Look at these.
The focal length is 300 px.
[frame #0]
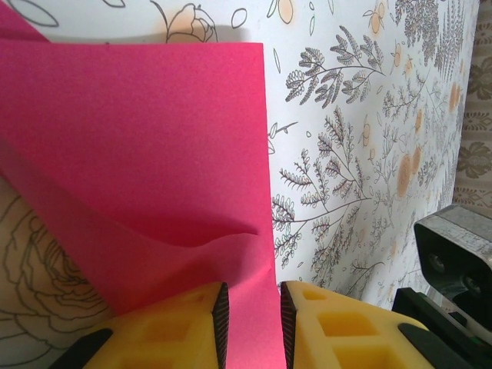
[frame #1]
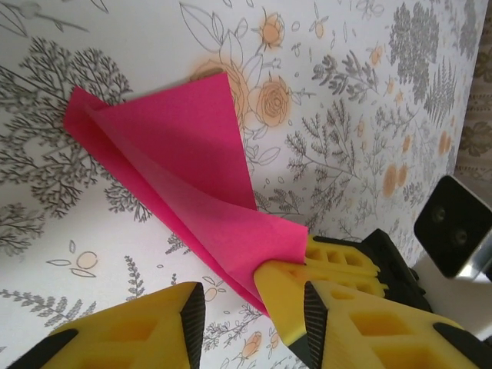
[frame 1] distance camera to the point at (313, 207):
23 cm.
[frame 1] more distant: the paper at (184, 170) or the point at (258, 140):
The point at (258, 140).
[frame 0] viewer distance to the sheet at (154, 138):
7 cm.
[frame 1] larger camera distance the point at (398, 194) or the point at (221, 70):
The point at (398, 194).
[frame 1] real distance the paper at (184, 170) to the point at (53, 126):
5 cm.
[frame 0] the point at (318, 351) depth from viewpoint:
6 cm.
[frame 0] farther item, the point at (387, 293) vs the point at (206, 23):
The point at (387, 293).
